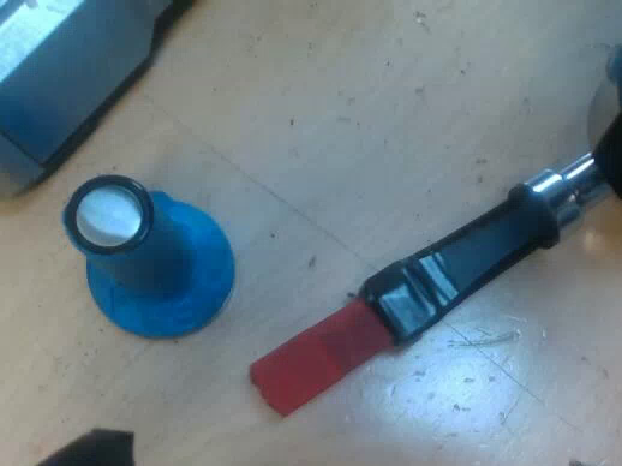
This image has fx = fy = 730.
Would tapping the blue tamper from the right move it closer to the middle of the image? no
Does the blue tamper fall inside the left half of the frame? yes
